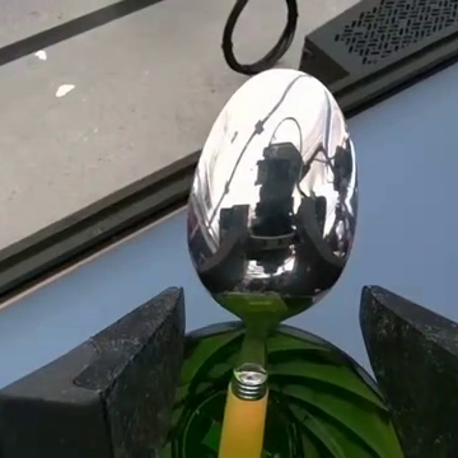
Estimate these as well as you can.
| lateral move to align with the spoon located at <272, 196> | 0.003 meters to the left |
